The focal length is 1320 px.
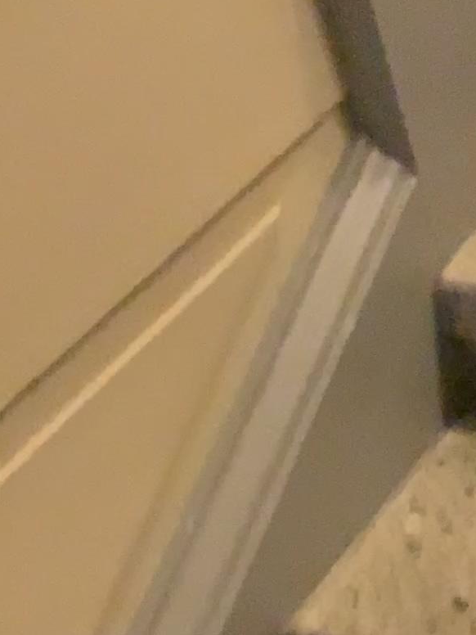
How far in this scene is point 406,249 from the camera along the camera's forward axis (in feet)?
4.07

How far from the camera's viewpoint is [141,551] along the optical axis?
110 centimetres

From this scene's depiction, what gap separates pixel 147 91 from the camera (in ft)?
3.40

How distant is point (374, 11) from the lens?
1160 millimetres

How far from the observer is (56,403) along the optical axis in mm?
1009

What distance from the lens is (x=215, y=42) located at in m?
1.09

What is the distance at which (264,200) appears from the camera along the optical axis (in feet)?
3.82

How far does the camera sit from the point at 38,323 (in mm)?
984

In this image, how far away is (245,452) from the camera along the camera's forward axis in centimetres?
115

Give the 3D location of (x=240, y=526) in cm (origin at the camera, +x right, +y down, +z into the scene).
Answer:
(0, 18, 113)
